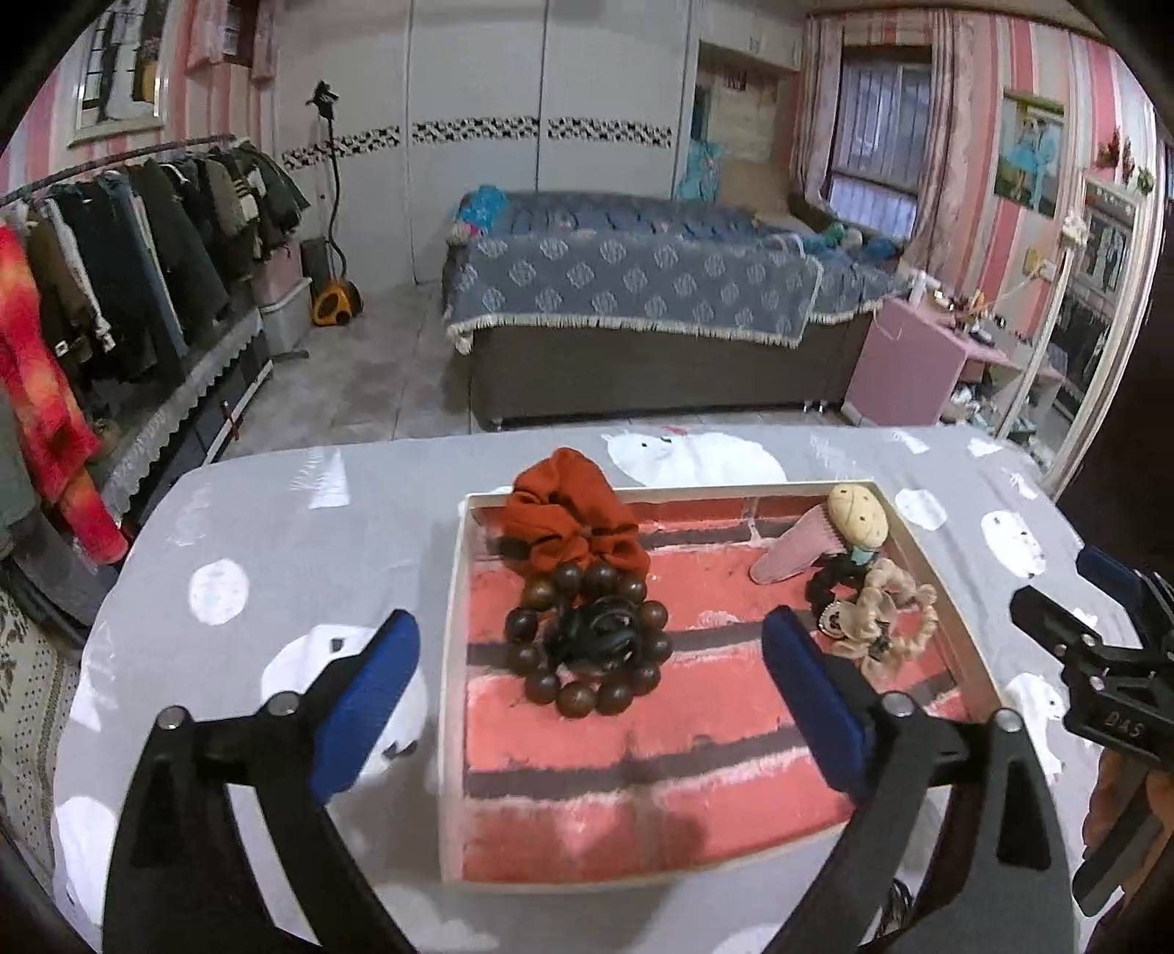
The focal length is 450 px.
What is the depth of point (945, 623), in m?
0.242
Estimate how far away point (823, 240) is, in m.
2.308
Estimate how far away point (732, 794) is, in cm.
18.7
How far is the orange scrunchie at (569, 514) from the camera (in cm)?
28.1
